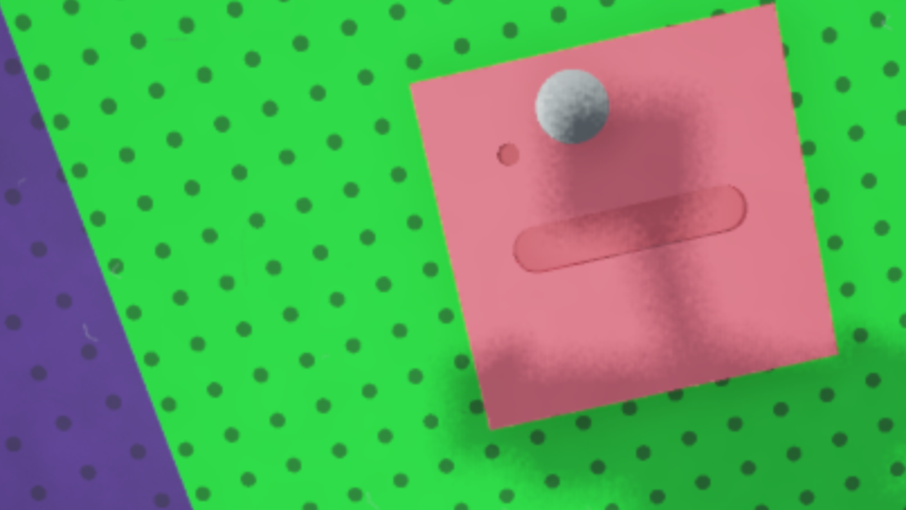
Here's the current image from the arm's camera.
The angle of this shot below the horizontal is 84 deg.
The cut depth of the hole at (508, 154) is 1.1 centimetres.
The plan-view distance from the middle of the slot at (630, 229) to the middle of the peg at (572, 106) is 5.1 centimetres.
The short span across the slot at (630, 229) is 1.8 centimetres.
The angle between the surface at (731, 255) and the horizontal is 0 deg.
